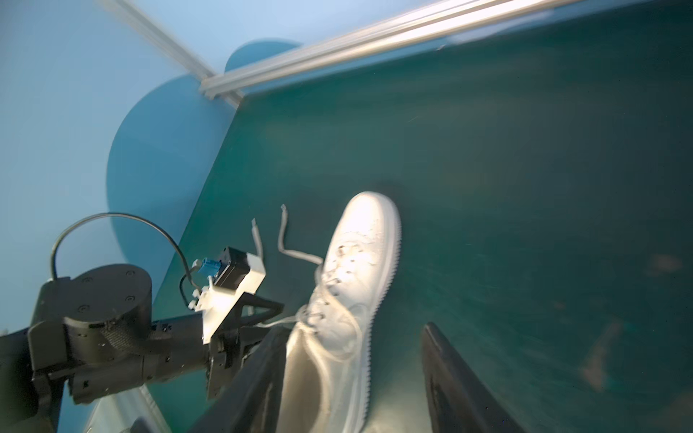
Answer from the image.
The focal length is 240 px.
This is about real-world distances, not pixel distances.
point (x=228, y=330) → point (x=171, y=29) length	0.694 m.
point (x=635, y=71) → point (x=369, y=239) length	0.336 m.
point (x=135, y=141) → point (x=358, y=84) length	0.566 m.
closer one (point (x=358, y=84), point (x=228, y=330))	Point (x=228, y=330).
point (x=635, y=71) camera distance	0.262 m.
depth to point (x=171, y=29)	0.601 m.
